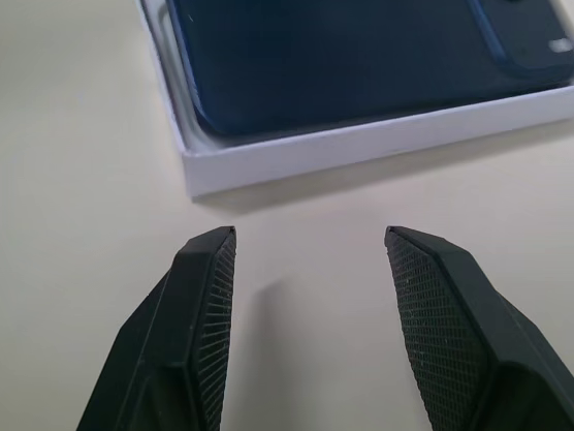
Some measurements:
The distance from the surface at column 301, row 419 to the surface at column 395, row 282 is 43 mm.
Relative to the camera, the surface at column 291, row 341 sits at a depth of 118 mm.
The depth at the surface at column 301, row 419 is 107 mm.
Measured point to point, the surface at column 150, row 320 and the surface at column 439, row 376 are 50 mm apart.
